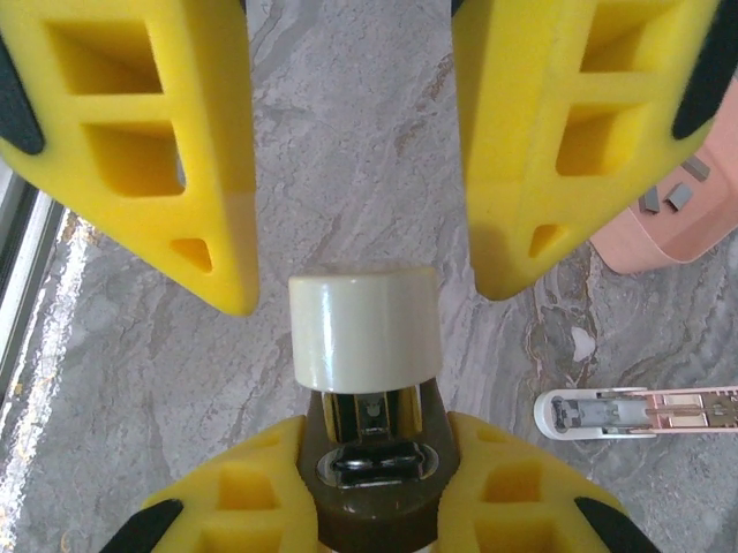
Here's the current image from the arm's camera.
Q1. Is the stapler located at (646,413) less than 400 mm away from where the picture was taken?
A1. yep

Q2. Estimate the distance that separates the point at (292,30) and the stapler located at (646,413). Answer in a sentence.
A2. The distance separating the point at (292,30) and the stapler located at (646,413) is roughly 310 mm.

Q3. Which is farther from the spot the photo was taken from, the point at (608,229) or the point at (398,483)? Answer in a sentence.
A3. Between the point at (398,483) and the point at (608,229), the one that lies farther from the camera is the point at (608,229).

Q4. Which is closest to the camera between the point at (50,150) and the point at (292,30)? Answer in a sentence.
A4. When the point at (50,150) and the point at (292,30) are compared by distance to the camera, the closer is the point at (50,150).

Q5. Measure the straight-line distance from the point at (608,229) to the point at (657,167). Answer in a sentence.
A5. Between the point at (608,229) and the point at (657,167), the distance is 246 mm.

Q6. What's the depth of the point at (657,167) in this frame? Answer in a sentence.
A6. From the viewpoint of this photo, the point at (657,167) is 63 mm away.

